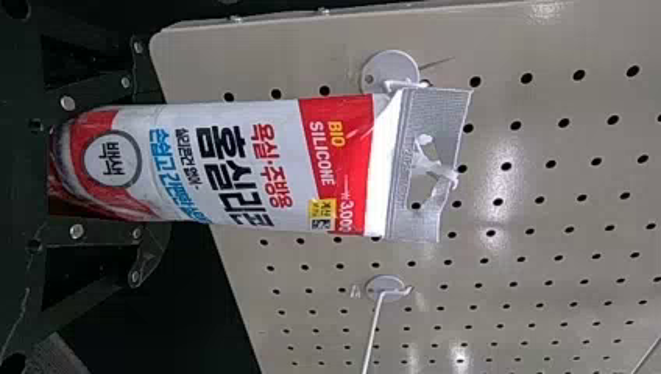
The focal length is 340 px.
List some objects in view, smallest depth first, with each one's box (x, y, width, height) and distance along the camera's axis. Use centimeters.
- white pegboard hook: [360, 50, 69, 44], 19.0 cm
- white perforated pegboard: [151, 0, 510, 374], 26.7 cm
- white pegboard hook: [362, 276, 51, 98], 28.6 cm

